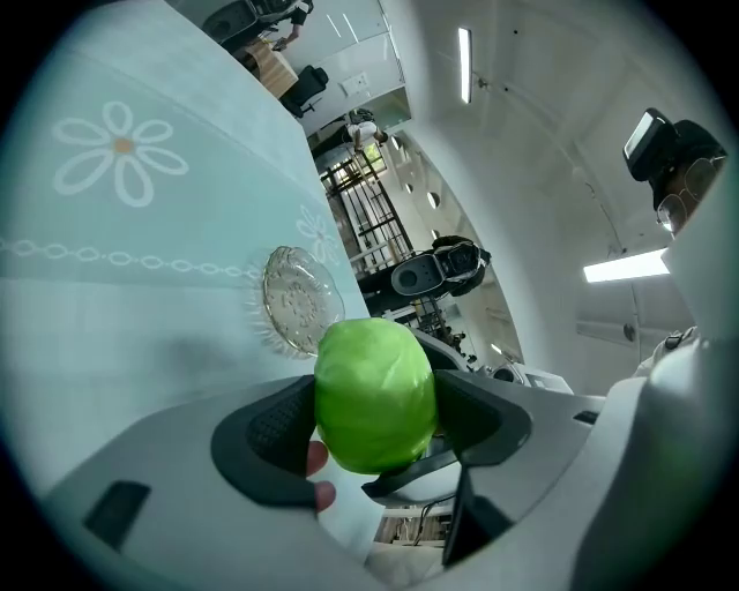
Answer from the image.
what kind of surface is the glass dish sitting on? a pale blue-green tabletop with a flower pattern
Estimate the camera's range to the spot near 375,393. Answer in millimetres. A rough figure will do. 63 millimeters
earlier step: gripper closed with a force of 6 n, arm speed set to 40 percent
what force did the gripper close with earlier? 6 n
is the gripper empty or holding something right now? holding something green
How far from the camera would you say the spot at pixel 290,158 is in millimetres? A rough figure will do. 388 millimeters
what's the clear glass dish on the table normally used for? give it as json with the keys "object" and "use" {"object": "clear glass dish", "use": "holding or serving food"}
